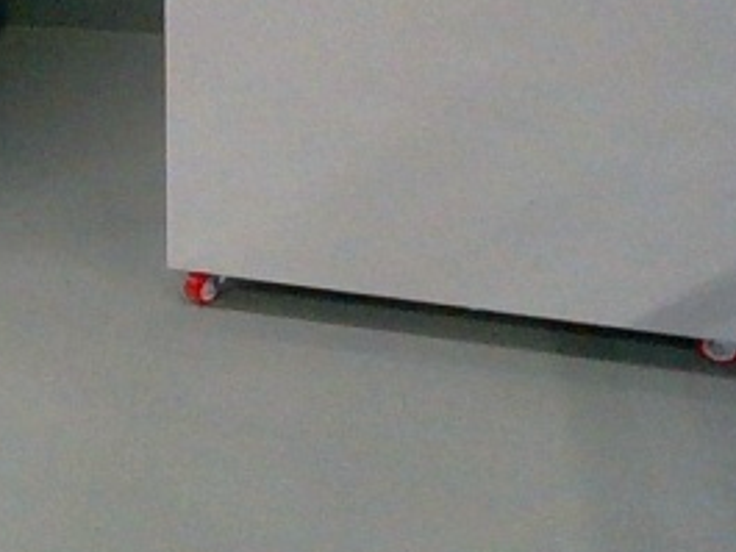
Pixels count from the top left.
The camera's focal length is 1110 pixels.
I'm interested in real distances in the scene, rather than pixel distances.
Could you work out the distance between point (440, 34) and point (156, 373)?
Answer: 35.1 cm.
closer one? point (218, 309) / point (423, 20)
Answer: Point (423, 20).
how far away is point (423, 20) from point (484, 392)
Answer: 30.8 cm.
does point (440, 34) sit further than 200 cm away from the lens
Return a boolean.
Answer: False
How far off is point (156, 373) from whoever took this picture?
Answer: 88.7 cm.
